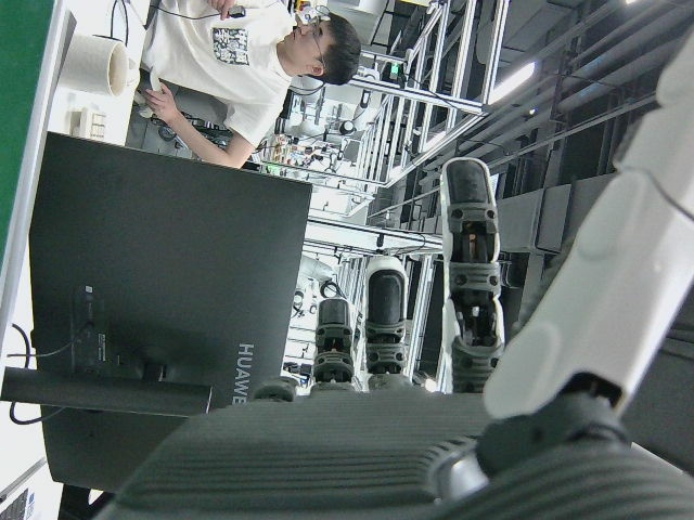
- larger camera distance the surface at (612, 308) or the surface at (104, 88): the surface at (104, 88)
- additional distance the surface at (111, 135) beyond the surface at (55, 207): 440 mm
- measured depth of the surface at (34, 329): 640 mm
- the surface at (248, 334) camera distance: 633 mm
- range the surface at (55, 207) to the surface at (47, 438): 354 mm
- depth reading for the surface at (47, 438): 714 mm
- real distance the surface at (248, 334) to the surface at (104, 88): 453 mm
